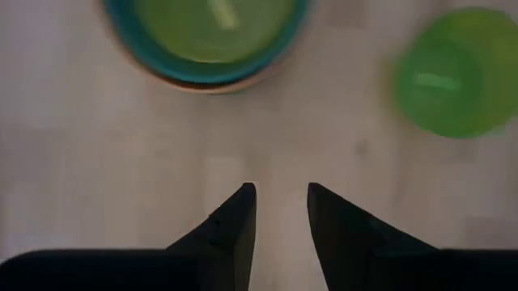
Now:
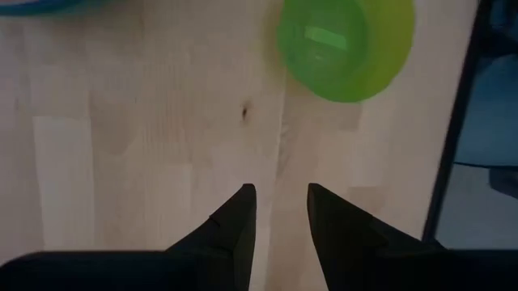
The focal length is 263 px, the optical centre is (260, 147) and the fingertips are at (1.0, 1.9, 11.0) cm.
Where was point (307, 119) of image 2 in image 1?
[421, 155]
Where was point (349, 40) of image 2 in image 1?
[458, 81]
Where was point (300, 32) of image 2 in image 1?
[411, 80]
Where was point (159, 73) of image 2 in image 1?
[292, 124]
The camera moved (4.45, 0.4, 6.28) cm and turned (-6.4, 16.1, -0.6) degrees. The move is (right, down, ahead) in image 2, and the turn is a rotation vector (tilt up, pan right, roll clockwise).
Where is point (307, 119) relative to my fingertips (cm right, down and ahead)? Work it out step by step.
Match in image 1: (421, 155)
Lens distortion: small
Corrected for the turn = (421, 155) rotated by (6.4, -16.1, 0.6) degrees = (333, 127)
Shift in x = 333 - 307 = 26 px
Pixels from centre = 333 - 260 = 73 px
Depth = (focal length * move right - pixels from centre * move ahead) / shift = (263 * 4.45 - 73 * 6.28) / 26 = (1170.35 - 458.44) / 26 = 711.91 / 26 = 27.4 cm
Right of the camera = (x - centre x) * depth / focal length = (307 - 260) * 27.4 / 263 = 4.9 cm
Down from the camera = (y - centre y) * depth / focal length = (119 - 147) * 27.4 / 263 = -2.9 cm
Offset = (right, down, depth) - fingertips = (4.9, -2.9, 27.4) - (1.0, 1.9, 11.0) = (3.9, -4.8, 16.4) cm
Would closing now pinch that exact spot? no
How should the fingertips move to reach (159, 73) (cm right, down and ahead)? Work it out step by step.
Match in image 1: (292, 124)
Lens distortion: small
Corrected for the turn = (292, 124) rotated by (6.4, -16.1, 0.6) degrees = (218, 94)
Shift in x = 218 - 159 = 59 px
Pixels from centre = 218 - 260 = -42 px
Depth = (focal length * move right - pixels from centre * move ahead) / shift = (263 * 4.45 - (-42) * 6.28) / 59 = (1170.35 - (-263.76)) / 59 = 1434.11 / 59 = 24.3 cm
Right of the camera = (x - centre x) * depth / focal length = (159 - 260) * 24.3 / 263 = -9.3 cm
Down from the camera = (y - centre y) * depth / focal length = (73 - 147) * 24.3 / 263 = -6.8 cm
Offset = (right, down, depth) - fingertips = (-9.3, -6.8, 24.3) - (1.0, 1.9, 11.0) = (-10.3, -8.7, 13.3) cm
Would closing now pinch that exact spot? no
